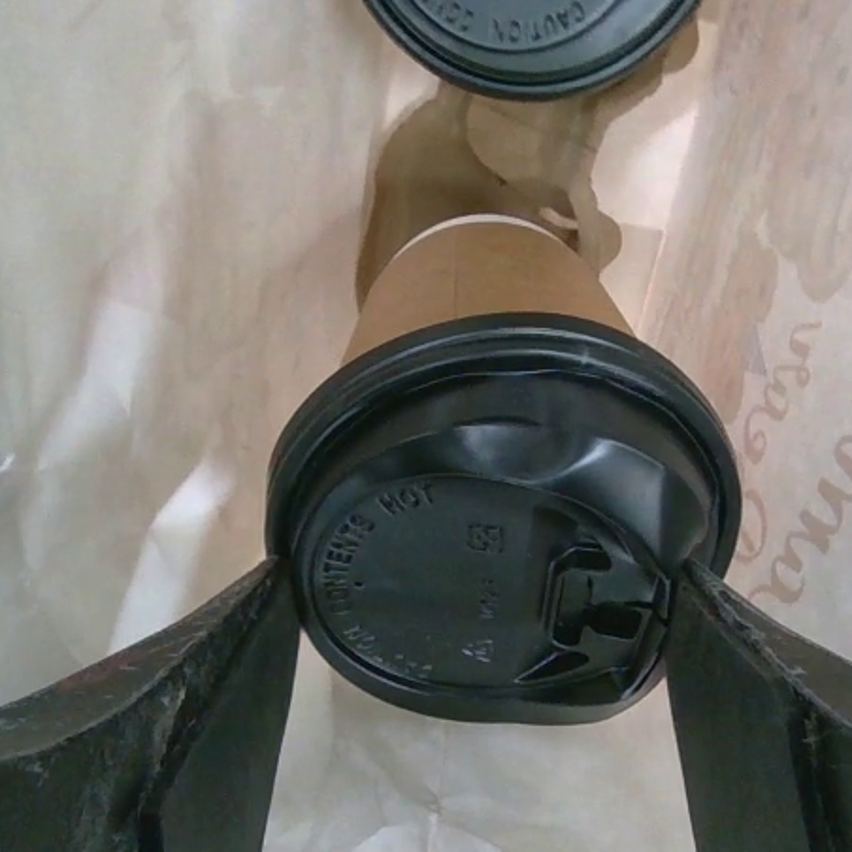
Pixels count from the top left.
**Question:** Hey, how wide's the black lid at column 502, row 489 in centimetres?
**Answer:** About 8.1 cm

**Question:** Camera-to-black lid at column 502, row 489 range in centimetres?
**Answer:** About 12.5 cm

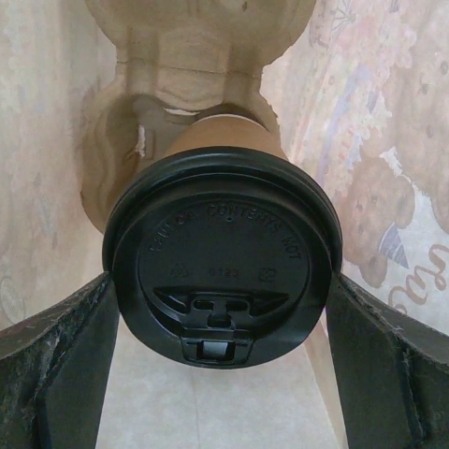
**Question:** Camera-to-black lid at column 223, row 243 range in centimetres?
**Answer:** About 13.4 cm

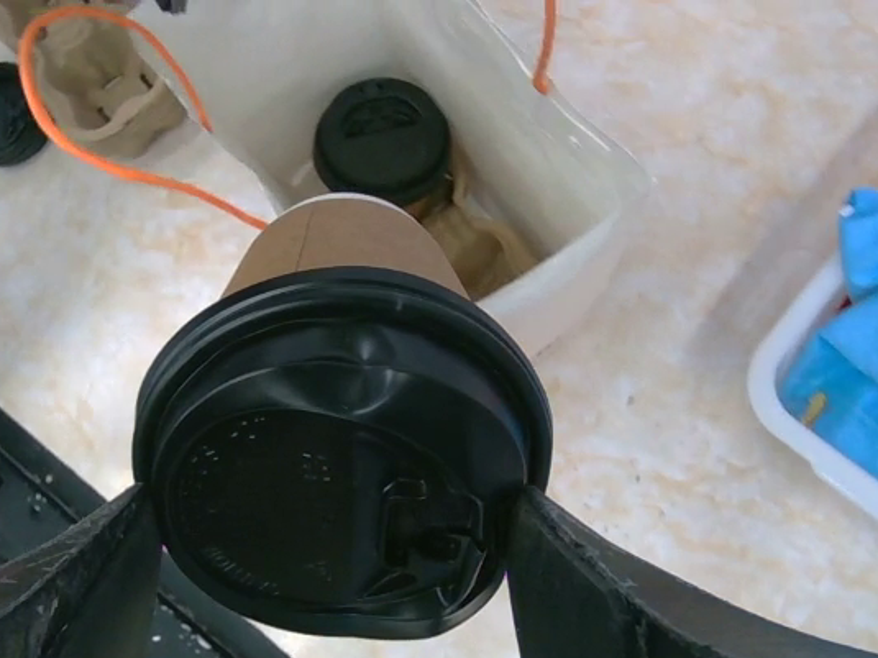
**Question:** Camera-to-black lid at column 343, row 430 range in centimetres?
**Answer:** About 12.7 cm

